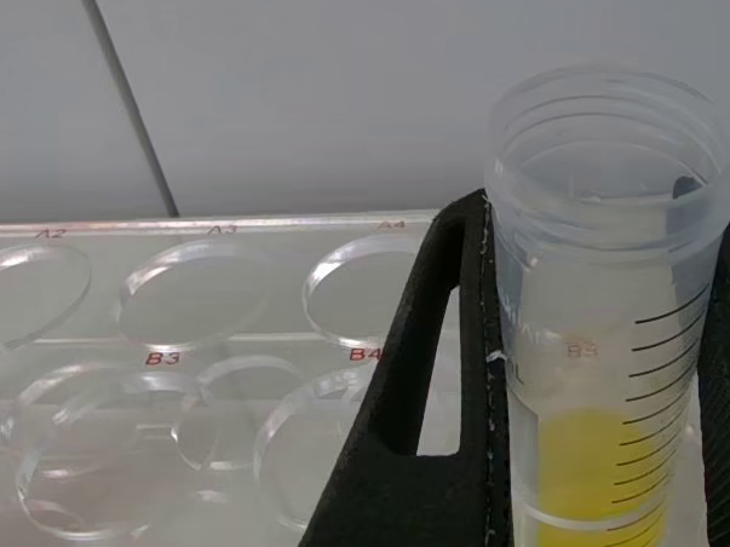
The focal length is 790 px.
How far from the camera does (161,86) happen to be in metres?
0.29

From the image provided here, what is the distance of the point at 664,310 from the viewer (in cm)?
11.7

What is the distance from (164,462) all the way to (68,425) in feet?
0.10

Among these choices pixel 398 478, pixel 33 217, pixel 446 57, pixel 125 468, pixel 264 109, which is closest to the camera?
pixel 398 478

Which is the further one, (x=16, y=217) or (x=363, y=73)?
(x=16, y=217)

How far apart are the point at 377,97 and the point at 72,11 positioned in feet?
0.33

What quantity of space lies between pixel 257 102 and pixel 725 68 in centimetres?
16.4

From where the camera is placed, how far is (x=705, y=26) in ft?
0.80

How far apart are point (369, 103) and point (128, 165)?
0.10 m

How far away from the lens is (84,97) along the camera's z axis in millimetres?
298

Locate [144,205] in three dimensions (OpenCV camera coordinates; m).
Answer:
(-0.082, -0.027, 0.326)

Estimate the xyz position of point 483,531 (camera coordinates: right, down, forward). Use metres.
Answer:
(0.013, 0.028, 0.086)

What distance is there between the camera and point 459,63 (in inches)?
10.48

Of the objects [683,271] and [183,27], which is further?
[183,27]

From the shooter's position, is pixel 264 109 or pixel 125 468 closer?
pixel 125 468

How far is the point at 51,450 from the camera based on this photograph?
8.42 inches

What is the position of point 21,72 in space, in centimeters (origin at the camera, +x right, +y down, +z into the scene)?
(-11.4, -6.9, 29.4)

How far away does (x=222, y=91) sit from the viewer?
287mm

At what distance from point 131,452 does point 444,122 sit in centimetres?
14.7

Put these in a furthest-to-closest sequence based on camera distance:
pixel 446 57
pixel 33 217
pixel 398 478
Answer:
pixel 33 217
pixel 446 57
pixel 398 478

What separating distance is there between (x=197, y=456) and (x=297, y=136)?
5.11 inches

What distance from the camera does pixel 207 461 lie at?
0.21m

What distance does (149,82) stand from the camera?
288mm
